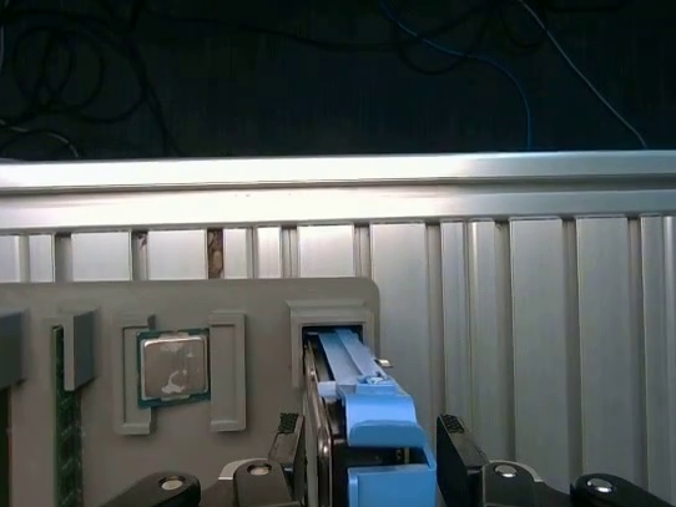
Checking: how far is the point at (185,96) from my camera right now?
Estimated at 106.2 cm.
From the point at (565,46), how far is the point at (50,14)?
It's about 115.6 cm.
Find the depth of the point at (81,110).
Around 105.1 cm.
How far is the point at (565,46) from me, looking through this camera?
Depth: 113.0 cm.
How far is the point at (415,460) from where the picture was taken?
11.7 cm, roughly.
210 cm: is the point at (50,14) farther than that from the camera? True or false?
false
